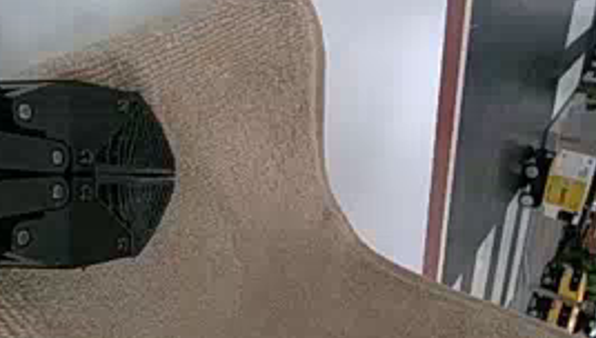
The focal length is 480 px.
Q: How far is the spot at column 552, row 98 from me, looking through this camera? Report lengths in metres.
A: I'd say 5.692 m.
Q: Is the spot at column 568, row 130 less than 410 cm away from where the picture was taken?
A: Nope.
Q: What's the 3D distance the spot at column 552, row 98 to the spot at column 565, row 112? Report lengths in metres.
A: Roughly 1.240 m.
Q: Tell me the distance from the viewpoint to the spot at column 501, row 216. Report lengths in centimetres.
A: 491.4 cm or so.
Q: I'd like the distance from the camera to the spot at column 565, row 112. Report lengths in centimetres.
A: The depth is 668.2 cm.
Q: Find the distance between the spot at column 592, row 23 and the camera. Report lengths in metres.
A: The depth is 6.917 m.
